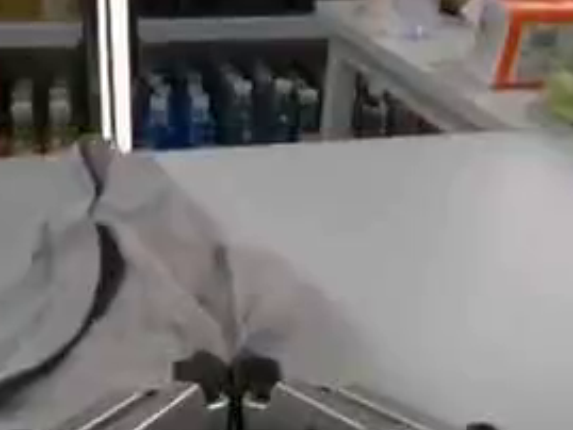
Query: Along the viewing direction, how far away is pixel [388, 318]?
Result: about 0.395 m
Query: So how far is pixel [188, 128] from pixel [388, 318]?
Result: about 0.989 m
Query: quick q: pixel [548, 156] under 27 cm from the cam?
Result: no
